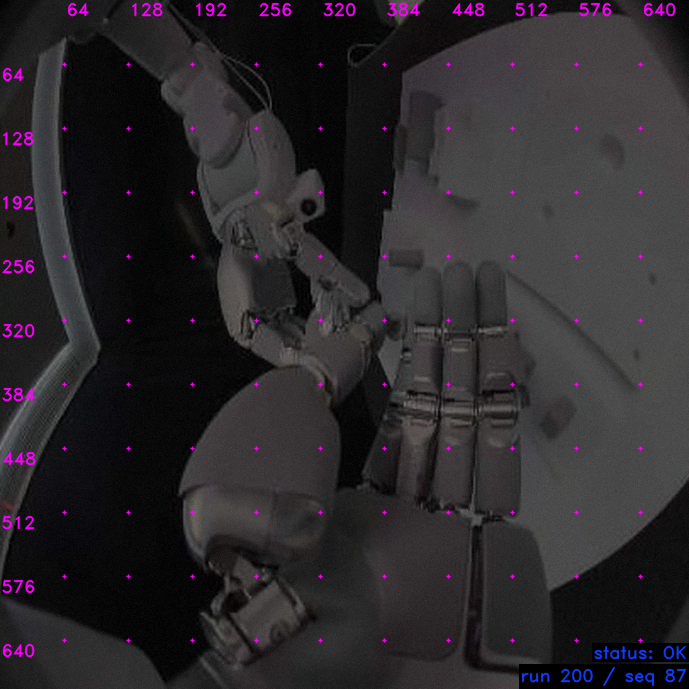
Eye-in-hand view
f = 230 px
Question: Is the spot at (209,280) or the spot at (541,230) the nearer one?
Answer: The spot at (541,230).

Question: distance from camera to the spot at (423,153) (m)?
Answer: 0.190 m.

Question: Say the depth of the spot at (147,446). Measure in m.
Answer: 0.843 m.

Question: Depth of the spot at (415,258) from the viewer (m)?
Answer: 0.230 m.

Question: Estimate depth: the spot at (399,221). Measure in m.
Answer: 0.287 m.

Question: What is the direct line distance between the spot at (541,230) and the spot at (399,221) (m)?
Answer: 0.203 m.

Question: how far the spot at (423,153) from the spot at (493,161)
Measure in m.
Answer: 0.077 m.

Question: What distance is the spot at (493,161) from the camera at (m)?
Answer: 0.133 m.

